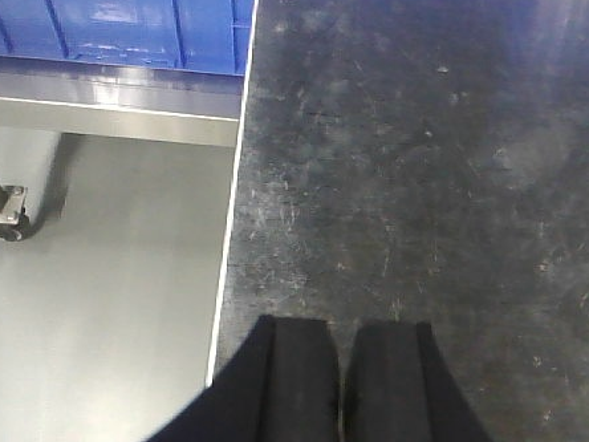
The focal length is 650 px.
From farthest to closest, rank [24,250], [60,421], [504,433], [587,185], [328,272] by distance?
[24,250]
[60,421]
[587,185]
[328,272]
[504,433]

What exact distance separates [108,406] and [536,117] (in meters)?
0.904

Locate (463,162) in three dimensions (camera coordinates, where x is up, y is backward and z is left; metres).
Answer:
(0.027, -0.296, -0.077)

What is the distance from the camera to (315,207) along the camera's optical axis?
28.2 cm

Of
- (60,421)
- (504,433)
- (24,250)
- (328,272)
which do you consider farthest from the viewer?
(24,250)

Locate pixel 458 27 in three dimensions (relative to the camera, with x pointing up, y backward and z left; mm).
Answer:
(101, -339, -85)

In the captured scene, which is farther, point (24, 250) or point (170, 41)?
point (24, 250)

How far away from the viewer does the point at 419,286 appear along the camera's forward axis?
264 millimetres

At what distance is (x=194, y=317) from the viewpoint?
112.8cm

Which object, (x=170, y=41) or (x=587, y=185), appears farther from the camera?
(x=170, y=41)

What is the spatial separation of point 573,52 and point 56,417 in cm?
94.6

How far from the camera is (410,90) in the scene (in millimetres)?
316

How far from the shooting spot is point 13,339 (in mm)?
1096

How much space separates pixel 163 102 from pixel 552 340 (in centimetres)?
63.8

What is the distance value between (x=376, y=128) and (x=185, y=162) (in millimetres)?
1013

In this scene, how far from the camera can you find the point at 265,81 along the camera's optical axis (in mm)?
316

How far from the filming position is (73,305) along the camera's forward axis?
1130 millimetres

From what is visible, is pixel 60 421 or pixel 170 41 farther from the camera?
pixel 60 421

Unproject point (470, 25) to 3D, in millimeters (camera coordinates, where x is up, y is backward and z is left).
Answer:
(102, -340, -91)

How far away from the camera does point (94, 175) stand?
1.261 metres

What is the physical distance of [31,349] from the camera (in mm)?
1088

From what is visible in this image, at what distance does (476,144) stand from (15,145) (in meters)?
1.163

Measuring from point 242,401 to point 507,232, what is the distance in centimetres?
21.3
